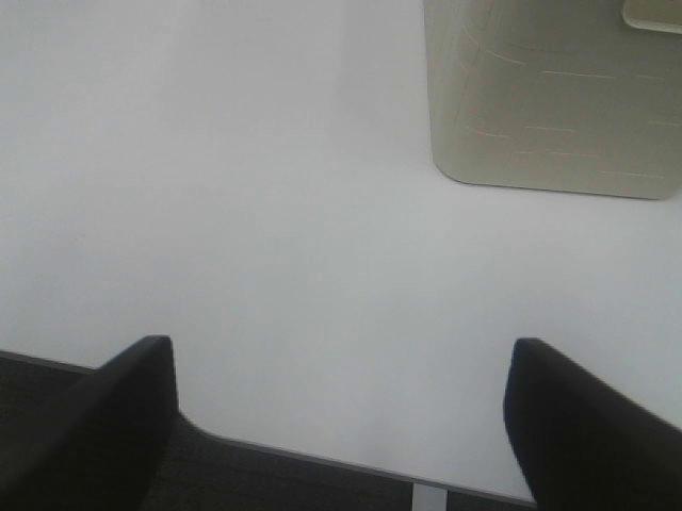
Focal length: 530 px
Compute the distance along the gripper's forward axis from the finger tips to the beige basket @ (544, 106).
28.5 centimetres more.

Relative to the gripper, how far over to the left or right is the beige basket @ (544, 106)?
For the beige basket @ (544, 106): 15.0 centimetres right.

